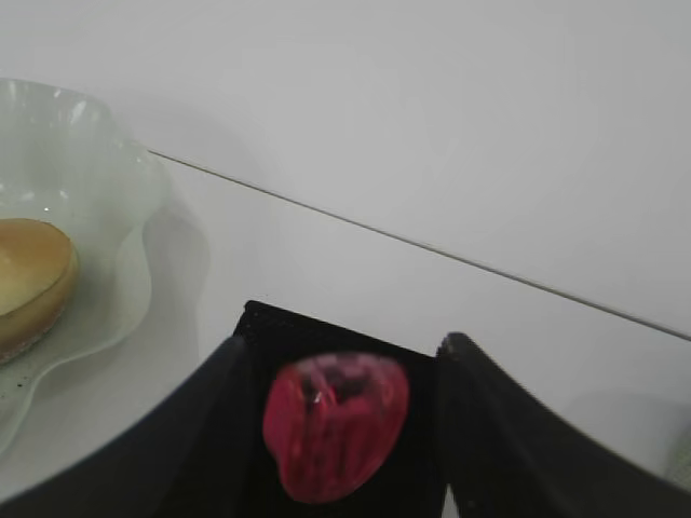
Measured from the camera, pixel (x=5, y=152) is 12 inches away.
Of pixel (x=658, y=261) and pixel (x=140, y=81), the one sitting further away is pixel (x=140, y=81).
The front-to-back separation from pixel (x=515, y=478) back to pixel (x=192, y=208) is 10 inches.
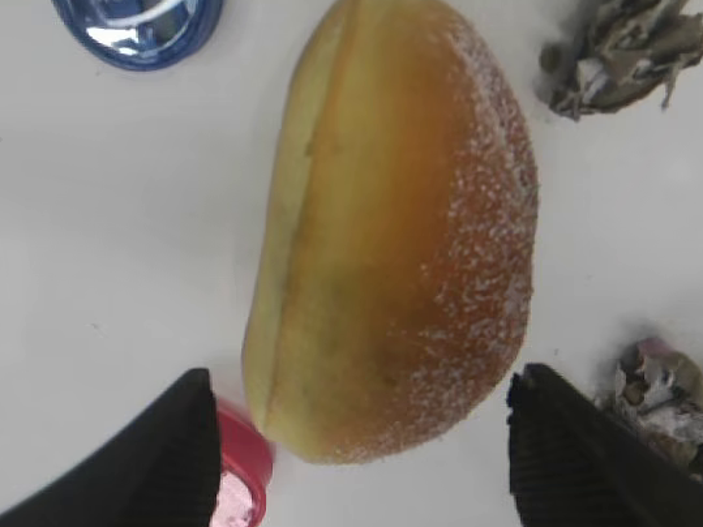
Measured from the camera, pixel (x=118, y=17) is 6 inches away.
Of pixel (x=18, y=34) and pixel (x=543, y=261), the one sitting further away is pixel (x=543, y=261).
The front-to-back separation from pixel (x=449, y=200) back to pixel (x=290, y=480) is 4 inches.
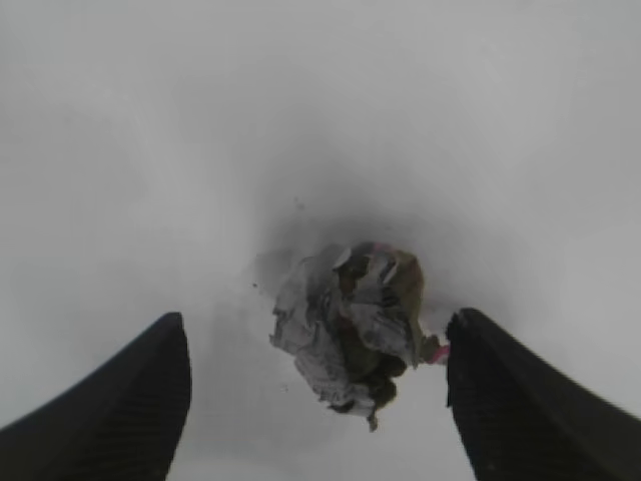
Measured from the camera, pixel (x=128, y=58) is 5 inches away.
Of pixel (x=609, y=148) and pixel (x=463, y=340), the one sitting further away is pixel (x=609, y=148).
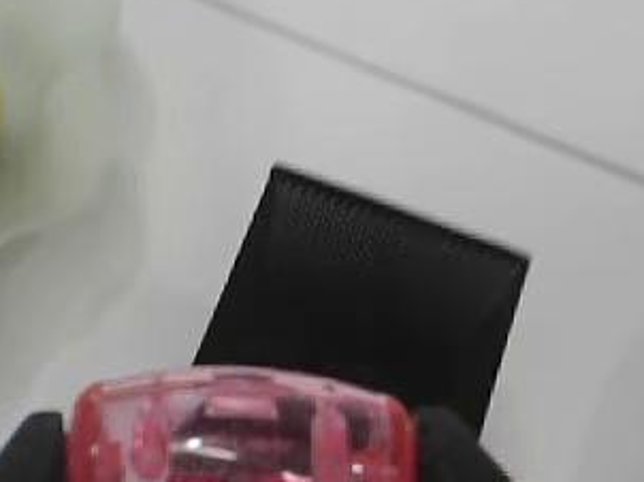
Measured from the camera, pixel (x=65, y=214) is 13 inches away.
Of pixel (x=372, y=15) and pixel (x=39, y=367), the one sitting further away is pixel (x=372, y=15).
